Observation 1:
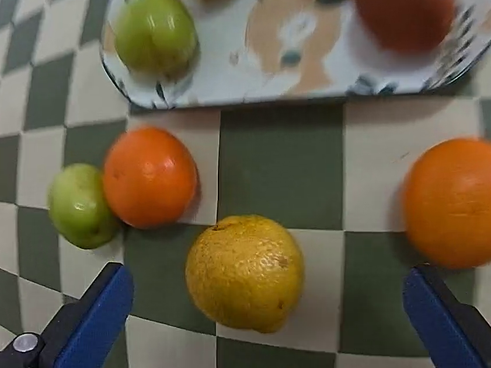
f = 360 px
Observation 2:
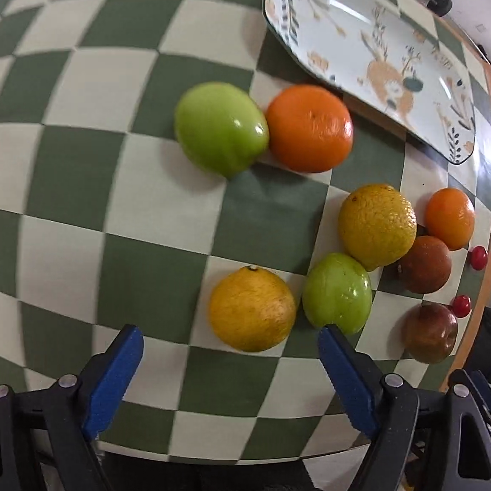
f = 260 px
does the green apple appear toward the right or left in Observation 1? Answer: left
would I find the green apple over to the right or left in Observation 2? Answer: right
